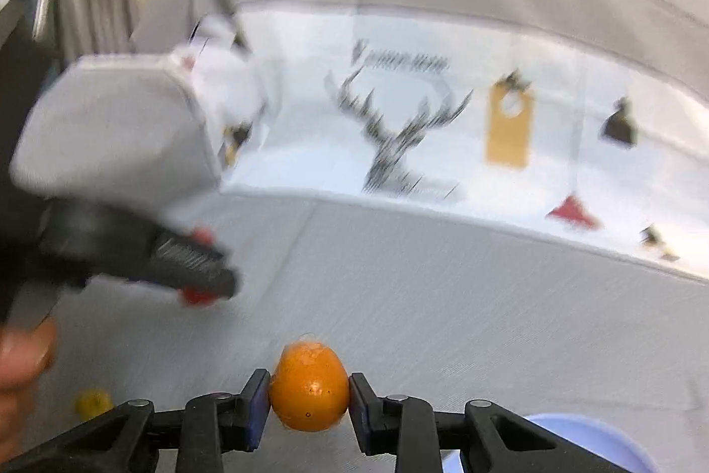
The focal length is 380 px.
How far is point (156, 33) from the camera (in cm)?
53.0
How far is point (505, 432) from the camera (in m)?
0.079
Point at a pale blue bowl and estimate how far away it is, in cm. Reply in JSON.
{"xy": [615, 453], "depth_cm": 17.0}
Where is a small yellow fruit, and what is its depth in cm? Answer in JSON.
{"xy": [92, 402], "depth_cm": 21.5}
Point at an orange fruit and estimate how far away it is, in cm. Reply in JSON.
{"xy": [308, 390], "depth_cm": 12.7}
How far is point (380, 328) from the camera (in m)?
0.288
